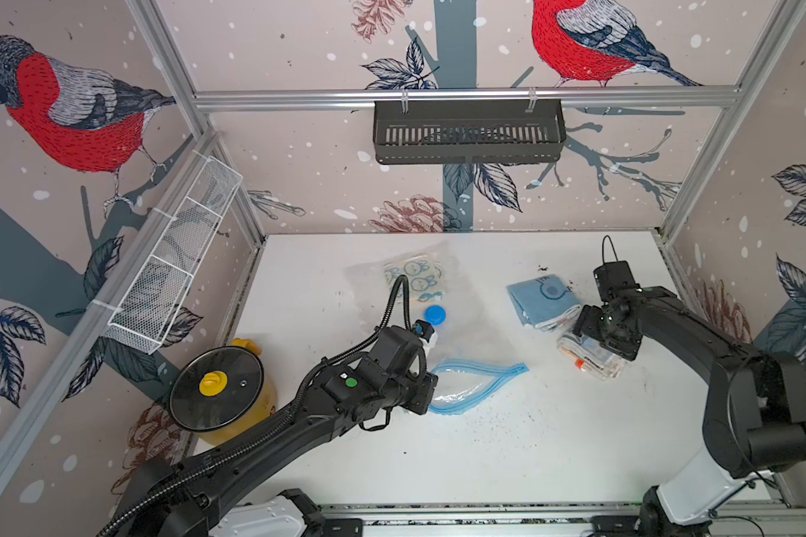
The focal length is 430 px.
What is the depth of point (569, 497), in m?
0.81
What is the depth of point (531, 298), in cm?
106.9
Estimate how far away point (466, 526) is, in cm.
77.7
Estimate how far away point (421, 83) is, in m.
0.95
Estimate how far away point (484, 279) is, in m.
1.11
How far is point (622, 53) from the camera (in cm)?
90.6
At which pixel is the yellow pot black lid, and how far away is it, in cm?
(216, 386), 79.1 cm
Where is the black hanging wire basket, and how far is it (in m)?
(405, 132), 0.954 m
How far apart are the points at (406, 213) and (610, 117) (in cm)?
57.5
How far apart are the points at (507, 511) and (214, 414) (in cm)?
58.9
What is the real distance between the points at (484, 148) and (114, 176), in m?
0.76
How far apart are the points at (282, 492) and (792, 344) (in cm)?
94.1
